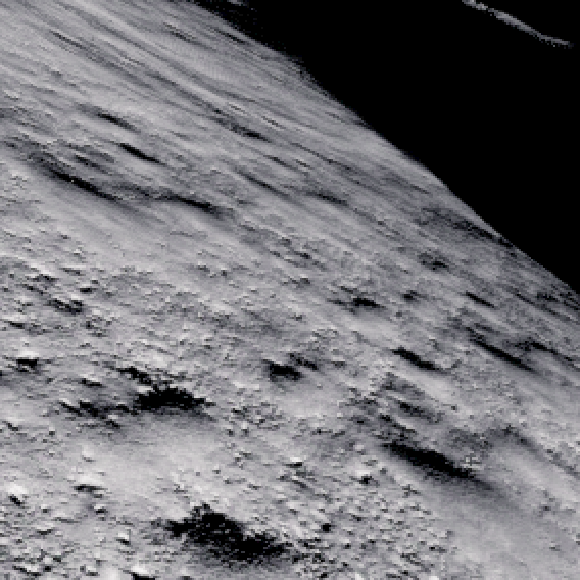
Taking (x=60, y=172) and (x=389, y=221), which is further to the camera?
(x=389, y=221)

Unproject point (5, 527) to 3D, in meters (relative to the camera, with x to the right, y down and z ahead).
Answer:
(-1.19, 0.99, 2.54)

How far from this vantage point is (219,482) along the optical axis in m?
3.55

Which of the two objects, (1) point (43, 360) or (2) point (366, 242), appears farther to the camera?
(2) point (366, 242)

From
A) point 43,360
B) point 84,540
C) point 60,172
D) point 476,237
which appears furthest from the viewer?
point 476,237

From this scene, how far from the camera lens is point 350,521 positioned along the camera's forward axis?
12.8 feet

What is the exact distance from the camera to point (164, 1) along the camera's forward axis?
19025 millimetres

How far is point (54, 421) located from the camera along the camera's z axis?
3250mm

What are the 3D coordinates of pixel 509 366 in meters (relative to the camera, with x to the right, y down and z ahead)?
(2.80, 1.02, 8.67)

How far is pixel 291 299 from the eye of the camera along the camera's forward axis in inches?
260

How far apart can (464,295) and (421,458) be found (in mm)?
5879

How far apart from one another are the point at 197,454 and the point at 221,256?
3.20 metres

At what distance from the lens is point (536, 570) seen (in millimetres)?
4596

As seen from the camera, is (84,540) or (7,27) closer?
(84,540)

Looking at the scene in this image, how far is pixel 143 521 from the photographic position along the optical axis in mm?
2993

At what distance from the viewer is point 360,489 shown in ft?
14.1

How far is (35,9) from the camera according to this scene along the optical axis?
39.4 feet

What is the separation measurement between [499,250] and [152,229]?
404 inches

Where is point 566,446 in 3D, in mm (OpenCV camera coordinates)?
(2951, 1711, 7198)

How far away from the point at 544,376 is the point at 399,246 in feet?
10.5

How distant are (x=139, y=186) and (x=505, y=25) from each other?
23468 mm

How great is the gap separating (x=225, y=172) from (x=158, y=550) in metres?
7.14

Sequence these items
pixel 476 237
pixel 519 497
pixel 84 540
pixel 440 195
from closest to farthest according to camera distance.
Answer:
1. pixel 84 540
2. pixel 519 497
3. pixel 476 237
4. pixel 440 195
